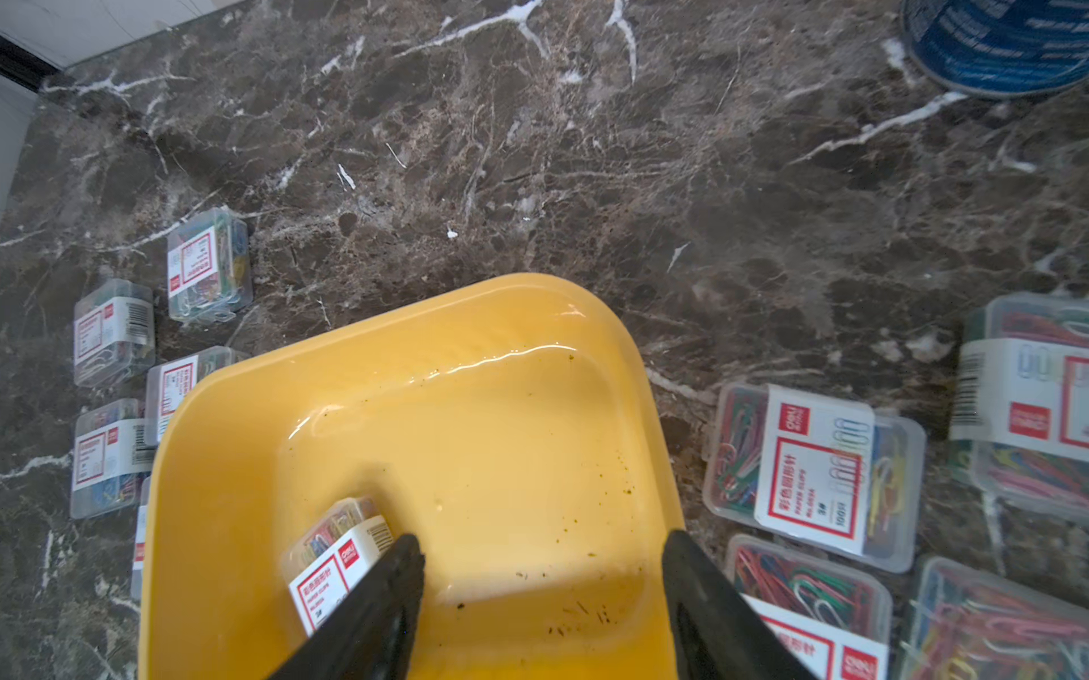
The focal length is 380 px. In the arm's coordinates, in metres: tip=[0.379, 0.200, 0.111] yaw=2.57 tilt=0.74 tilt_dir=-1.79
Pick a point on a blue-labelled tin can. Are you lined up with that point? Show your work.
Blue-labelled tin can: pixel (992, 48)
Going straight down, the gripper lands at: (605, 495)
Gap right in the image ≈ 0.165 m
Gap up in the image ≈ 0.172 m
Image right, in the arm's axes = (cos(yaw), sin(yaw)) = (cos(2.57), sin(2.57)) = (-0.841, 0.541)
Image up, in the arm's axes = (-sin(yaw), cos(yaw)) = (-0.541, -0.841)
Move = gap right × image right + gap up × image up = 0.165 × (-0.841, 0.541) + 0.172 × (-0.541, -0.841) = (-0.232, -0.055) m
New position = tip + move = (0.379, 0.200) + (-0.232, -0.055) = (0.147, 0.145) m
Distance to move = √((-0.232)² + (-0.055)²) = 0.238 m
Lined up (within 0.02 m)? 0.238 ≥ 0.02, so no
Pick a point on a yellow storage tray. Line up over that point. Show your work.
Yellow storage tray: pixel (471, 407)
Going straight down, the gripper lands at: (605, 495)
Gap right in the image ≈ -0.073 m
Gap up in the image ≈ 0.040 m
Image right, in the arm's axes = (cos(yaw), sin(yaw)) = (cos(2.57), sin(2.57)) = (-0.841, 0.541)
Image up, in the arm's axes = (-sin(yaw), cos(yaw)) = (-0.541, -0.841)
Move = gap right × image right + gap up × image up = -0.073 × (-0.841, 0.541) + 0.040 × (-0.541, -0.841) = (0.040, -0.073) m
New position = tip + move = (0.379, 0.200) + (0.040, -0.073) = (0.419, 0.127) m
Distance to move = √(0.040² + (-0.073)²) = 0.083 m
Lined up to begin with (within 0.02 m)? 0.083 ≥ 0.02, so no
